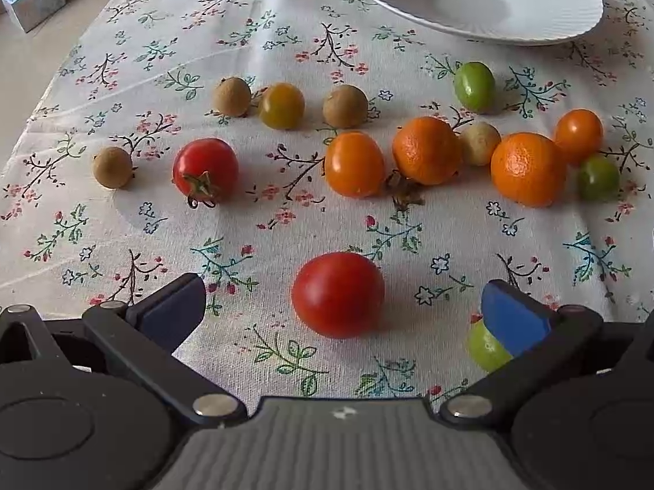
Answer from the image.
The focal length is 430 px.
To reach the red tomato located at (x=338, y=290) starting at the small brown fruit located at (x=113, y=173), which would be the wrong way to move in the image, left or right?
left
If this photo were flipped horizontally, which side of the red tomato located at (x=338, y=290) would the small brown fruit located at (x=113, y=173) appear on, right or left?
right
